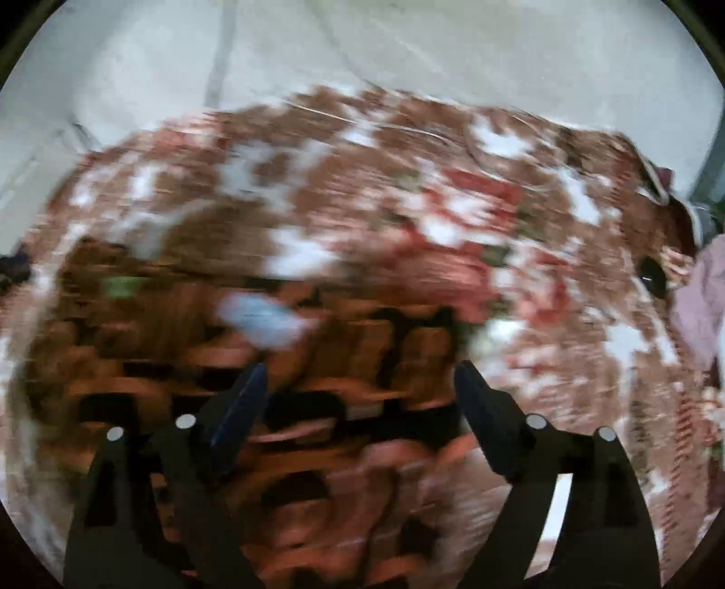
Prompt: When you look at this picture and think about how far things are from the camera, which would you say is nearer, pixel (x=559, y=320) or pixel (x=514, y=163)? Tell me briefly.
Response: Closer: pixel (x=559, y=320)

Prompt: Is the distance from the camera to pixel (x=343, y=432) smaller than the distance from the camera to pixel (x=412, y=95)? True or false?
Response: True.

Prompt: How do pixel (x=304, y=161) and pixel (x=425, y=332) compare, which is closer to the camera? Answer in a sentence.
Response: Pixel (x=425, y=332) is nearer the lens.

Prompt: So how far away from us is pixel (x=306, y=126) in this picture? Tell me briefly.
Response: Roughly 43.8cm from the viewpoint.

